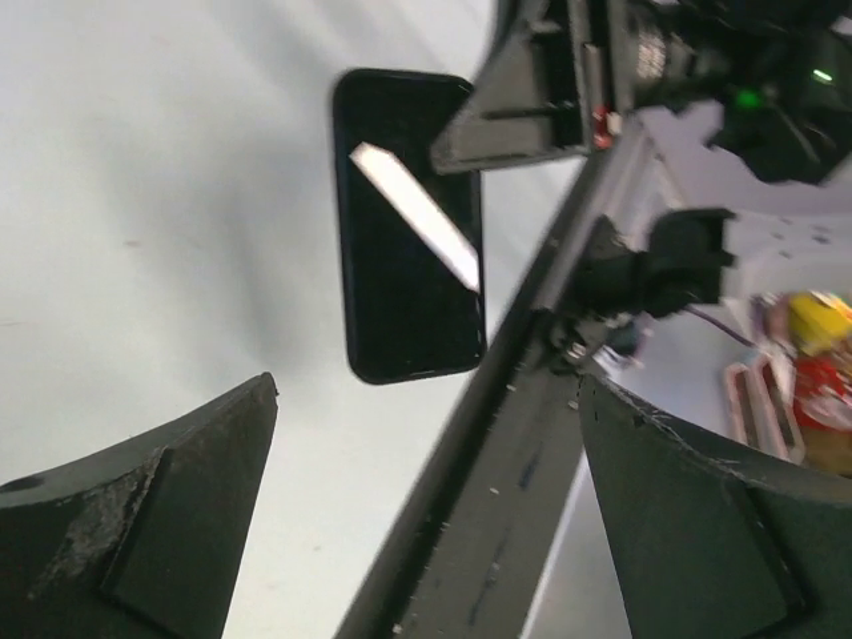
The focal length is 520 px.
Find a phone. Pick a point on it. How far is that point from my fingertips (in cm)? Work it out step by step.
Where the fingertips would meet: pixel (424, 385), depth ≈ 14.9 cm
Phone: pixel (416, 312), depth ≈ 26.1 cm
Ahead = object depth - fingertip depth = 26.1 - 14.9 = 11.2 cm
Right of the fingertips ≈ -0.5 cm
Down from the fingertips ≈ -2.3 cm
Straight-line distance = sqrt(ahead^2 + right^2 + down^2) = sqrt(11.2^2 + (-0.5)^2 + (-2.3)^2) = 11.4 cm
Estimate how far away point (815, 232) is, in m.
0.413
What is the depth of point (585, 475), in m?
0.513
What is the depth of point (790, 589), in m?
0.063
